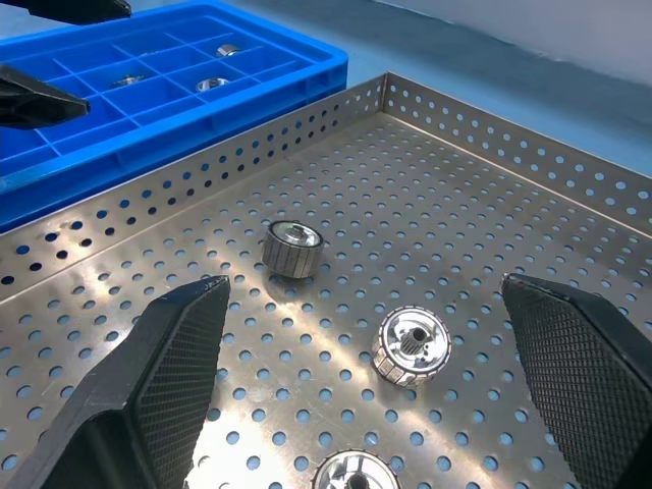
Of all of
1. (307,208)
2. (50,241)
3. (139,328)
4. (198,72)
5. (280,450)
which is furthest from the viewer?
(198,72)

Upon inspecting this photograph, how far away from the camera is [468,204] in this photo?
339 mm

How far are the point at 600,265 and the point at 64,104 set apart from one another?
0.361 metres

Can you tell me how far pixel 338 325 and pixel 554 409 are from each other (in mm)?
176

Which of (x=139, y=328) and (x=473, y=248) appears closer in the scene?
(x=139, y=328)

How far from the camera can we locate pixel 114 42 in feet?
1.461

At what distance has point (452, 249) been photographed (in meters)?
0.302

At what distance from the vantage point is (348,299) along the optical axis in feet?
0.875

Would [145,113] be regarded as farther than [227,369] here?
Yes

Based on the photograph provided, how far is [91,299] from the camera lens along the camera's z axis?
0.833ft

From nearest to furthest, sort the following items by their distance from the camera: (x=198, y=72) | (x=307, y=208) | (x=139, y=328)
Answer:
(x=139, y=328), (x=307, y=208), (x=198, y=72)

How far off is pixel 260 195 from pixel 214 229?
0.054 meters

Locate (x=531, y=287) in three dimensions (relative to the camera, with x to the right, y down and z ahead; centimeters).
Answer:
(4.8, 1.0, 9.0)

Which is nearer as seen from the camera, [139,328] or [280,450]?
[139,328]

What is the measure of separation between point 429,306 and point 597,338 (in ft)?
0.655

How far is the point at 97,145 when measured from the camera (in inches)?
10.75

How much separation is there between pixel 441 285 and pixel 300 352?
4.36 inches

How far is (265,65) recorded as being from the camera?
0.459 meters

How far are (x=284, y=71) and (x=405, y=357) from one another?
1.106 ft

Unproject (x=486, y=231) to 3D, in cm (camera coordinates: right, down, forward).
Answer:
(13.2, -1.0, 31.7)

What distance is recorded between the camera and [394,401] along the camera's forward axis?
0.219 m

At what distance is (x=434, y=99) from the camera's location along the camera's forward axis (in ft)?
1.295

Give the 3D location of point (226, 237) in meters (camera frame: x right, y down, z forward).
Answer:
(-0.070, -0.005, 0.301)
